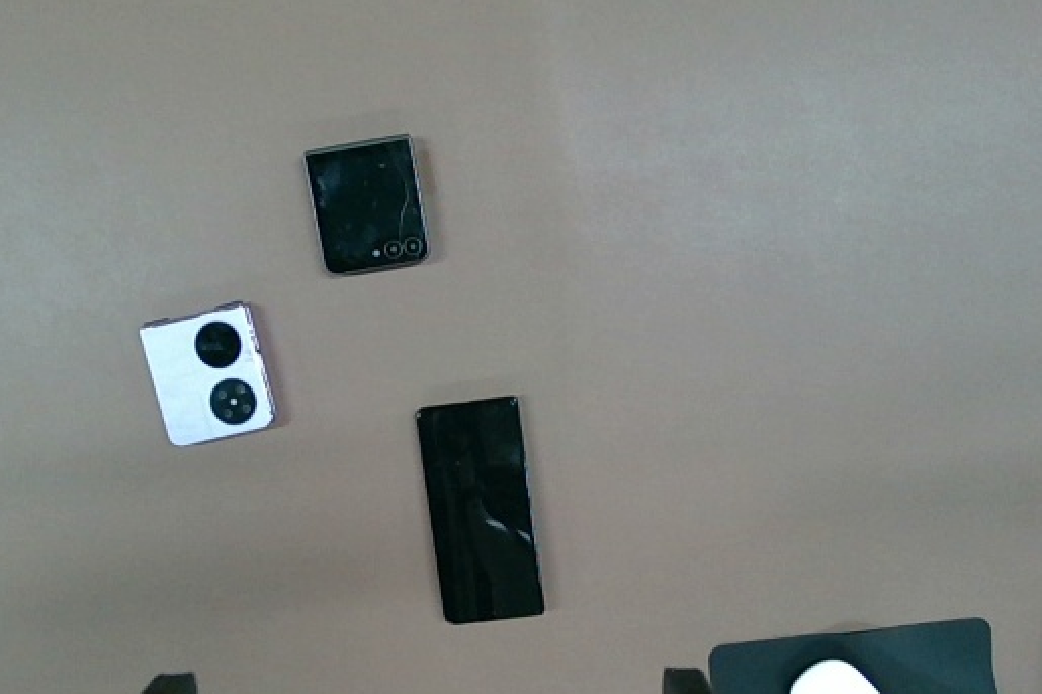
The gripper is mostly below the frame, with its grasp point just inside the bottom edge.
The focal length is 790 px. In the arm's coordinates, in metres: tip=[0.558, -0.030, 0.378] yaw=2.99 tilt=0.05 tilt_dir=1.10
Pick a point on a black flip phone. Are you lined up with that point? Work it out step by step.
Black flip phone: pixel (470, 442)
Spot straight below the gripper: (478, 404)
Offset right in the image ≈ -0.006 m
Offset up in the image ≈ -0.026 m
Image right, in the arm's axes = (cos(yaw), sin(yaw)) = (cos(2.99), sin(2.99)) = (-0.989, 0.151)
Image up, in the arm's axes = (-sin(yaw), cos(yaw)) = (-0.151, -0.989)
Move = offset right × image right + offset up × image up = -0.006 × (-0.989, 0.151) + (-0.026) × (-0.151, -0.989) = (0.010, 0.025) m
Goal = tip + move = (0.558, -0.030) + (0.010, 0.025) = (0.568, -0.005) m
Length of the move = √(0.010² + 0.025²) = 0.027 m
Lined up (within 0.02 m)? 0.027 ≥ 0.02, so no
